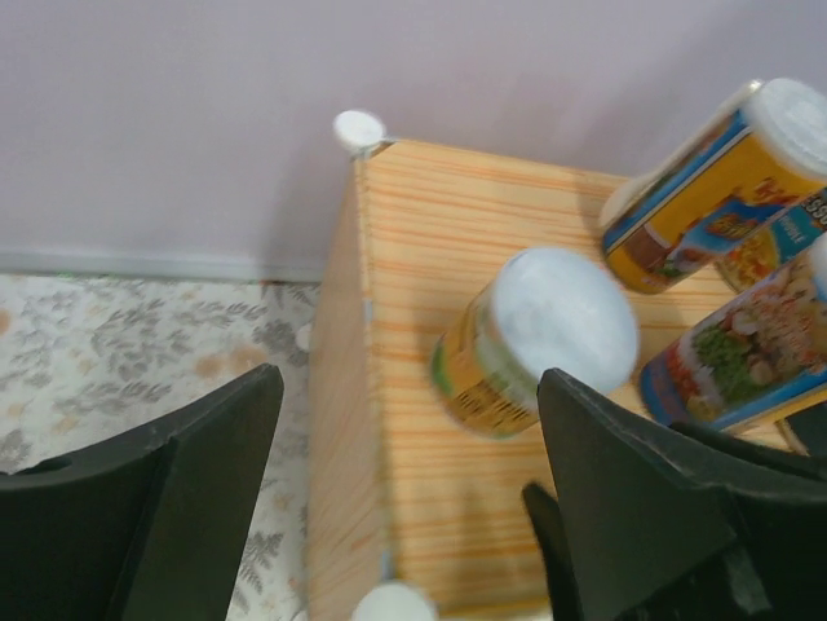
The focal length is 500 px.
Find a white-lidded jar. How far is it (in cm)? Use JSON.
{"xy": [552, 311], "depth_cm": 22.6}
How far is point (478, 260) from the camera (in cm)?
33.5
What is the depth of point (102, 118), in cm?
44.3
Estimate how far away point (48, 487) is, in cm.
6.1
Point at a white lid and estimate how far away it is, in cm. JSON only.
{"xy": [785, 110], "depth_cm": 26.6}
